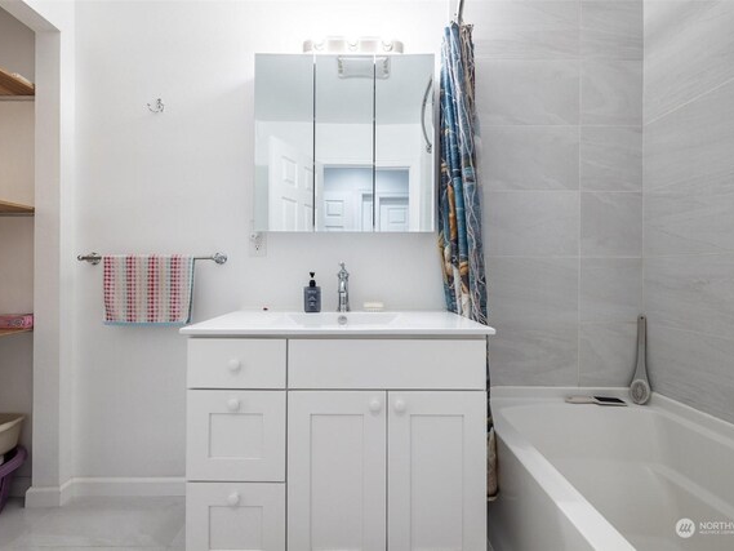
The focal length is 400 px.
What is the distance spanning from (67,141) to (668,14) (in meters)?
2.56

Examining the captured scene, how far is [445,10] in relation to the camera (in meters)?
1.80

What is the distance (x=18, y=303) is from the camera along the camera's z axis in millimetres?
1784

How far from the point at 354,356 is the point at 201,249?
97cm

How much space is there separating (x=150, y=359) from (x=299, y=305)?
72 cm

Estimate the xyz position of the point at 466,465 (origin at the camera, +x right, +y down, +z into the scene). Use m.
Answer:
(0.30, 0.58, 1.25)

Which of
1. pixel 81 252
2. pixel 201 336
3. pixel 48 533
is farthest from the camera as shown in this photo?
pixel 81 252

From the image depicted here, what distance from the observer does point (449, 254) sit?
64.5 inches

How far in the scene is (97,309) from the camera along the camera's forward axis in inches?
71.3

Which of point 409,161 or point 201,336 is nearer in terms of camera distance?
point 201,336

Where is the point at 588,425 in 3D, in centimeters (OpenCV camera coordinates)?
(91, 61, 168)

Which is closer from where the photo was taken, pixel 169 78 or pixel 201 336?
pixel 201 336

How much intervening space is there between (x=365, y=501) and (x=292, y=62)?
1697 mm

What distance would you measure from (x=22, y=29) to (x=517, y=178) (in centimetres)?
232

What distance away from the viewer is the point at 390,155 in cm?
173

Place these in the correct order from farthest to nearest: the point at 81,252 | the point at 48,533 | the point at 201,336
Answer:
the point at 81,252 > the point at 48,533 > the point at 201,336

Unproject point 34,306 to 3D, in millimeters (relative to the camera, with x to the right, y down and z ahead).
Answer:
(-1462, 136, 1747)

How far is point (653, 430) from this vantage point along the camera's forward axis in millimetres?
1630

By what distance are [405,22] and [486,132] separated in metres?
0.61

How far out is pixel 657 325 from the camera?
1.71m

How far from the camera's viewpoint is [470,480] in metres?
1.25

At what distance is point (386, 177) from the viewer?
5.71 feet
